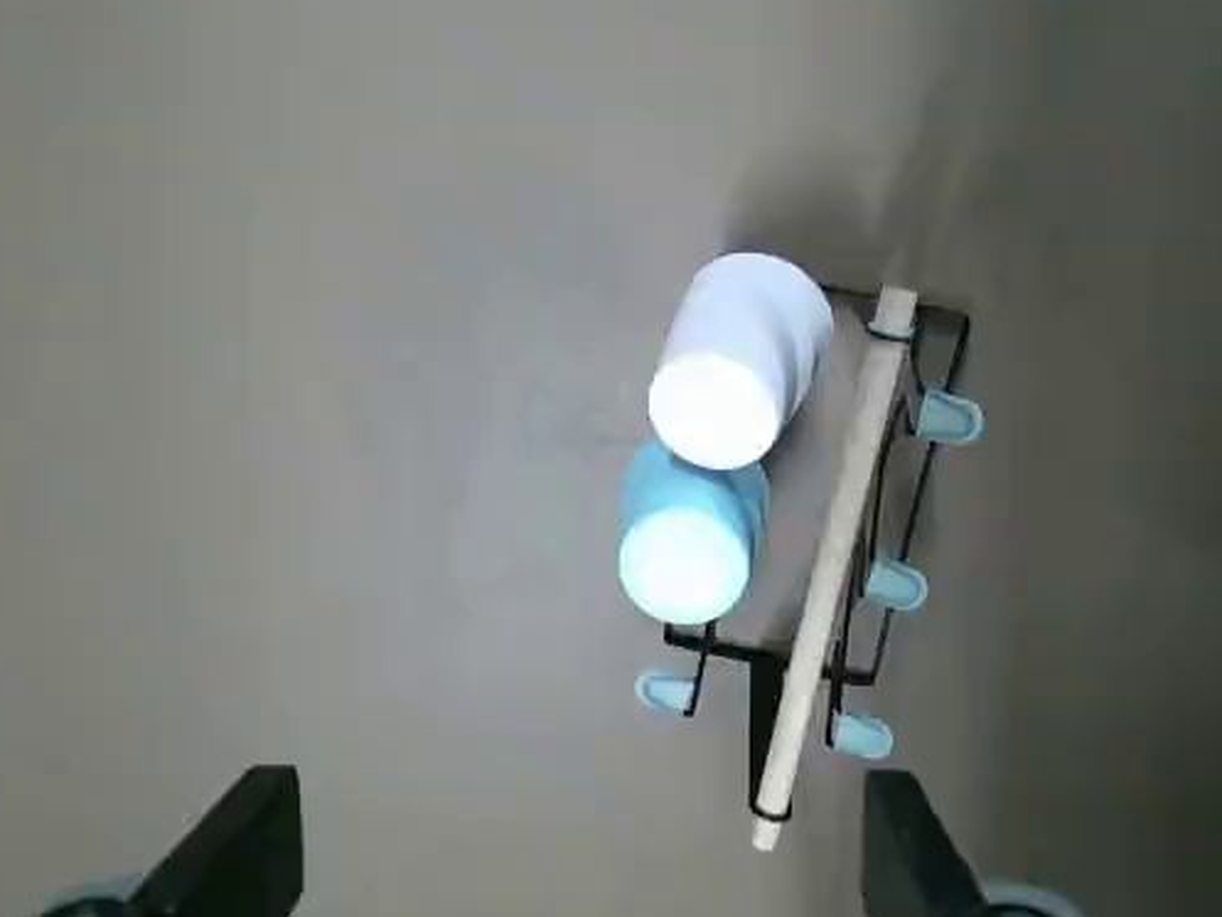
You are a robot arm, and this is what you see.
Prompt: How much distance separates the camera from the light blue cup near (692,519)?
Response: 40.6 centimeters

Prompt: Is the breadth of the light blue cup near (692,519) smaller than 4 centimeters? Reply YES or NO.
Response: NO

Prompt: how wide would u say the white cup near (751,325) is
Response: 6.5 centimeters

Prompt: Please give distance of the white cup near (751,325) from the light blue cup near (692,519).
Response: 8.7 centimeters

